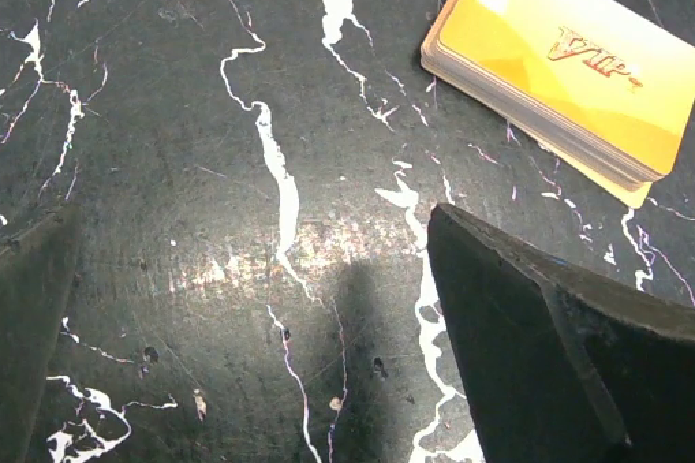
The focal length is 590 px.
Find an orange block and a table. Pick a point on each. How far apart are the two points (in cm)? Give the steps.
Orange block: at (567, 66), depth ≈ 19.5 cm
Table: at (104, 18), depth ≈ 19.4 cm
Gap across the image ≈ 15.4 cm
Depth gap = 19.5 − 19.4 = 0.1 cm
Distance = √(gap across the image² + depth gap²) = √(15.4² + 0.1²) = 15.4 cm
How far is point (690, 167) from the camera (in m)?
0.20
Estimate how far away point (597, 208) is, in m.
0.19
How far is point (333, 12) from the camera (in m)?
0.21
